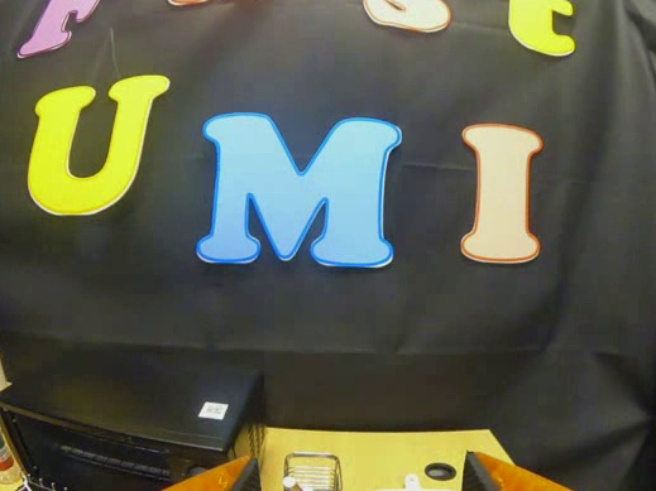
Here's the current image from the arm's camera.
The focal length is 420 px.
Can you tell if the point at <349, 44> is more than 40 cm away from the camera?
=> yes
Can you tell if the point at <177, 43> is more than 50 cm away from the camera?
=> yes
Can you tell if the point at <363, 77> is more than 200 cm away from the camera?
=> no
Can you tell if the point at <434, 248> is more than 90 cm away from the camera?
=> no
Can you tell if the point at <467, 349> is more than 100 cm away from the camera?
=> no
